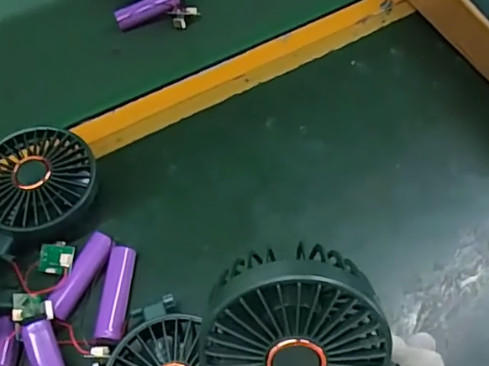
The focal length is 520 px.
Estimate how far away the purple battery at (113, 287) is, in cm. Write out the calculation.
Edge pixels: (125, 246), (107, 340)
Actual size ~ 6.8 cm
Apparent size = sqrt((125 - 107)**2 + (340 - 246)**2) = 96 px
Distance = focal length * actual size / apparent size = 520 * 6.8 / 96 = 36.8 cm
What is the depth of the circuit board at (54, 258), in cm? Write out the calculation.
Edge pixels: (39, 257), (74, 257)
Actual size ~ 2.5 cm
Apparent size = 74 - 39 = 35 px
Distance = focal length * actual size / apparent size = 520 * 2.5 / 35 = 37.1 cm
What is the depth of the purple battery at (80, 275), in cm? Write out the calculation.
Edge pixels: (108, 236), (54, 314)
Actual size ~ 6.9 cm
Apparent size = sqrt((108 - 54)**2 + (314 - 236)**2) = 95 px
Distance = focal length * actual size / apparent size = 520 * 6.9 / 95 = 37.8 cm
